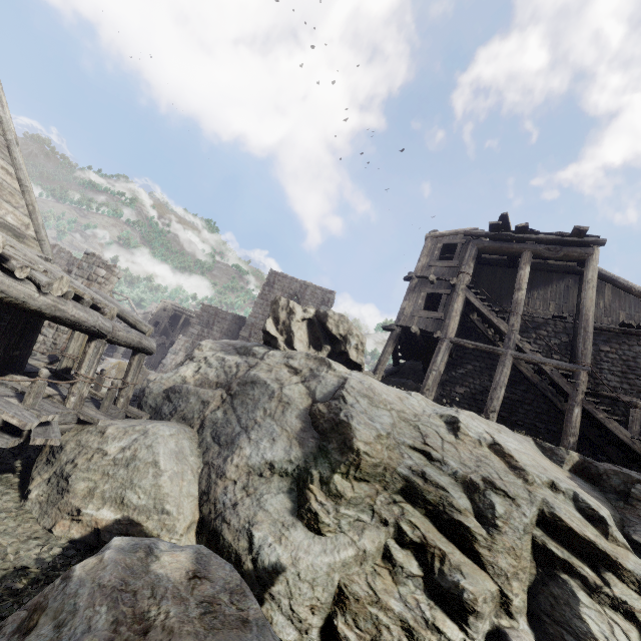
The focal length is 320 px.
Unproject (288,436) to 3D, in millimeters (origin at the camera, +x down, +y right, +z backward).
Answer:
(2913, -794, -8070)

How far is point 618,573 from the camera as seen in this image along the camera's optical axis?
6117 millimetres

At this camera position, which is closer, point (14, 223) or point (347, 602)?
point (347, 602)

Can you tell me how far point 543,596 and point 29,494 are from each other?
10.6 metres

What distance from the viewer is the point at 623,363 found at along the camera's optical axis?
12.7 meters

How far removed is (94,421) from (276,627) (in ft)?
19.9

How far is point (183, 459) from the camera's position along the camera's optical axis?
25.5 feet

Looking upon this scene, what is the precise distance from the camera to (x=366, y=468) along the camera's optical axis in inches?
271

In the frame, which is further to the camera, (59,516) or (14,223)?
(14,223)

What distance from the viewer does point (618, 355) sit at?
12930mm

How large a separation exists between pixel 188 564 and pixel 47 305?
6027 mm

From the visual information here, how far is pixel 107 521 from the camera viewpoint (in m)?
6.32

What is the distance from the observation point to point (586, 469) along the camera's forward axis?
363 inches

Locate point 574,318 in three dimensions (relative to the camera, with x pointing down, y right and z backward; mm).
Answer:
(-66, 11165, -14094)

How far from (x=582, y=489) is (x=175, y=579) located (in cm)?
953

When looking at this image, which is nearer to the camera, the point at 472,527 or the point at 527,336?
the point at 472,527

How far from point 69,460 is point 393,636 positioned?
7.35m

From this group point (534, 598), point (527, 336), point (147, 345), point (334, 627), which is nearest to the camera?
point (334, 627)

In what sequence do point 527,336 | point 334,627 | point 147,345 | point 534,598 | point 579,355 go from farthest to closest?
point 527,336 → point 579,355 → point 147,345 → point 534,598 → point 334,627

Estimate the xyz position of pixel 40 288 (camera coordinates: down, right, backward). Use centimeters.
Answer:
(-59, -524, -600)

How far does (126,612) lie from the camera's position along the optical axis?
2.06 metres

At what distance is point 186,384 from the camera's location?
11.6 metres

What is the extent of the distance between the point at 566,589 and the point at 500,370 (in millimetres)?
7320
